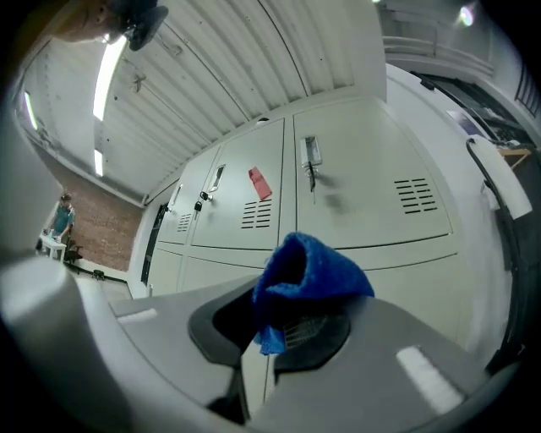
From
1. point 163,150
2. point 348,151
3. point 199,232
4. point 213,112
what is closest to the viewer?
point 348,151

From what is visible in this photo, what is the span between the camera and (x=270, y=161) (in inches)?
12.20

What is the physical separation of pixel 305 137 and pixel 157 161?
117.04 inches

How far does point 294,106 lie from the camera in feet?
3.58

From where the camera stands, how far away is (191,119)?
1.27 meters

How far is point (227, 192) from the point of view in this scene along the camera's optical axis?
0.33 metres

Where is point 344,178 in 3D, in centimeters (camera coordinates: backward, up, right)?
(-20.7, 6.4, 13.0)

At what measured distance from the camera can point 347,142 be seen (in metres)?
0.23

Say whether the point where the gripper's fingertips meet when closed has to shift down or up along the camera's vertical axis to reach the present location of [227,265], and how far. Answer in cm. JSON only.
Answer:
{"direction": "down", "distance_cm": 5.0}

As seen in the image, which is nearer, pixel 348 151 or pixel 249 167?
pixel 348 151

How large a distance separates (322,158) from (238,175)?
0.22 metres

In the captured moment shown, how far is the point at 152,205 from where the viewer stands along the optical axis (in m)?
2.81

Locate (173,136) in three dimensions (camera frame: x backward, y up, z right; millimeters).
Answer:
(-1474, 1176, -1485)

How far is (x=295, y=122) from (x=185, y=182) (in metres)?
0.52

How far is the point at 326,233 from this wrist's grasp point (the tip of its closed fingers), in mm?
123

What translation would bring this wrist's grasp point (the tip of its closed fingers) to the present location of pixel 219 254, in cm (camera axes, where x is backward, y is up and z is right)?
(-15.3, -3.6, -10.7)

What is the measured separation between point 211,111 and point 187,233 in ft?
5.33

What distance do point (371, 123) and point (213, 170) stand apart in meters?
0.50

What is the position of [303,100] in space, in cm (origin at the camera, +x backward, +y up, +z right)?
(-107.9, 122.2, 33.4)

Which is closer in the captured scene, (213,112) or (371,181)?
(371,181)

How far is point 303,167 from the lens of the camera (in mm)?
256

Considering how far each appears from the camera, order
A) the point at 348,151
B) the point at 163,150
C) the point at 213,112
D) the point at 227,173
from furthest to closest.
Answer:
the point at 163,150, the point at 213,112, the point at 227,173, the point at 348,151

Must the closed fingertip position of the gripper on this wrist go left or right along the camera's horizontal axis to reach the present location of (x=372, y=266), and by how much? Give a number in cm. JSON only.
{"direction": "right", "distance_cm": 14.3}

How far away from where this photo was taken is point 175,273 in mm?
304

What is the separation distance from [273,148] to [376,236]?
310 millimetres

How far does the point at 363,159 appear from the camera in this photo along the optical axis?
0.20m

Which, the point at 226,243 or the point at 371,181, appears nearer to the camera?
the point at 371,181
